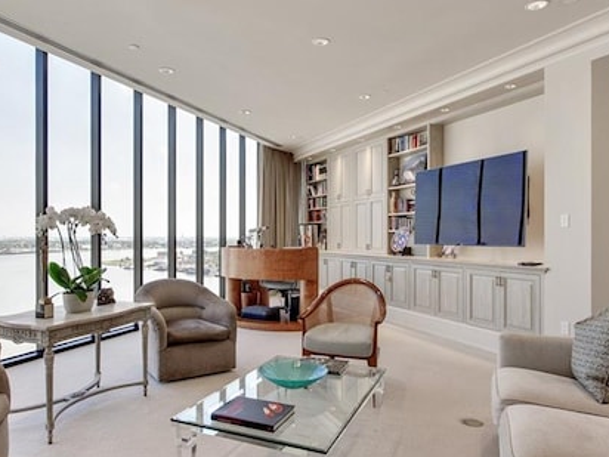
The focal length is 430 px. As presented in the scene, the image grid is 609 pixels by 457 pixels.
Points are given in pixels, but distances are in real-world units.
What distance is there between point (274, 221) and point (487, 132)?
12.9 feet

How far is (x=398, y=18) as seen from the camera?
10.7 feet

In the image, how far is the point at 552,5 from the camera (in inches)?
125

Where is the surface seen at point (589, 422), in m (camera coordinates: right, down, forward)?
(1.17, 0.80, 1.91)

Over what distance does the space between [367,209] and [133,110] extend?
3.73 metres

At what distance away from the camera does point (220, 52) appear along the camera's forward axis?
12.6ft

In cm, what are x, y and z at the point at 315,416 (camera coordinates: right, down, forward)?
(5, 89, 210)

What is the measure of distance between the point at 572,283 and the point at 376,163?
349cm

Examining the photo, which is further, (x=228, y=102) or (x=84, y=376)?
(x=228, y=102)

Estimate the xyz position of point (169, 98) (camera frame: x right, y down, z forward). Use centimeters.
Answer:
(-163, -156, 508)

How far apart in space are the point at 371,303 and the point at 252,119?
11.4ft

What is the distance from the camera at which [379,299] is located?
3641 mm

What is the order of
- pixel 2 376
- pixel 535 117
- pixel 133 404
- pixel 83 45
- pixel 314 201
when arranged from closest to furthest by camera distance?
pixel 2 376 → pixel 133 404 → pixel 83 45 → pixel 535 117 → pixel 314 201

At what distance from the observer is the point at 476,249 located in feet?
17.4

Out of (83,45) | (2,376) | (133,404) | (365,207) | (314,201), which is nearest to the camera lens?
(2,376)

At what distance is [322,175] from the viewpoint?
26.7 ft

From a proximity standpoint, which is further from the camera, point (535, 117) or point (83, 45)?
point (535, 117)

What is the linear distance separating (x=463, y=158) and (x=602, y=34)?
85.0 inches

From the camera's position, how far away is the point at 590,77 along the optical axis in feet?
12.0

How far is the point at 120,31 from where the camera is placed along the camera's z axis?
11.1 ft

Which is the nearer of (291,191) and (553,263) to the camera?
(553,263)

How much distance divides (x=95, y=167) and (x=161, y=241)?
140 centimetres

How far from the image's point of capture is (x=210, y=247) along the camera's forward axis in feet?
21.6
